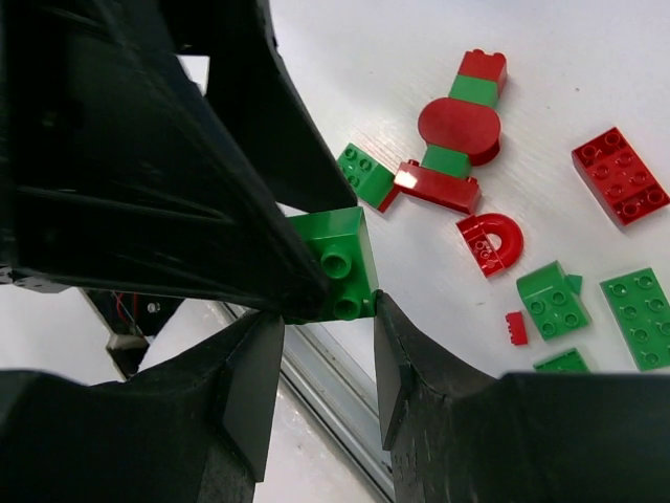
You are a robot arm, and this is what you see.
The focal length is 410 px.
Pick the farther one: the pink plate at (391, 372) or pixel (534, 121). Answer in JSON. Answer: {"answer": null}
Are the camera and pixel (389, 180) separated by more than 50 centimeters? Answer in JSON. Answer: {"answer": false}
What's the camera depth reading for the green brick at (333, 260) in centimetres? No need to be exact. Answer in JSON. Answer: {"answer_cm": 12}
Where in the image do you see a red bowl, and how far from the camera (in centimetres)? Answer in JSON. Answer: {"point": null, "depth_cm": null}
